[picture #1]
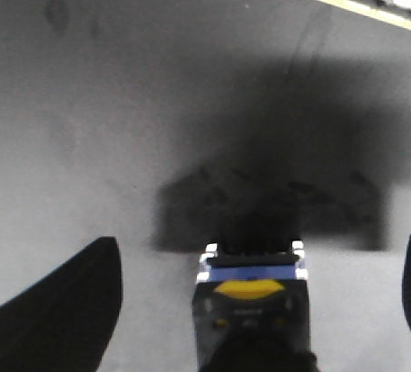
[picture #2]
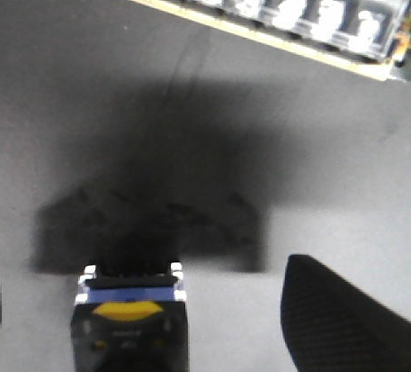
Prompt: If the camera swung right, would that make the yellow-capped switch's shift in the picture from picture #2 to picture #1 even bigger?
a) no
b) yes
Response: a

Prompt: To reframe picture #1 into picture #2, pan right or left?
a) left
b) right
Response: b

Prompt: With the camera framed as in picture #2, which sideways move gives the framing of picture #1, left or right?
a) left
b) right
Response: a

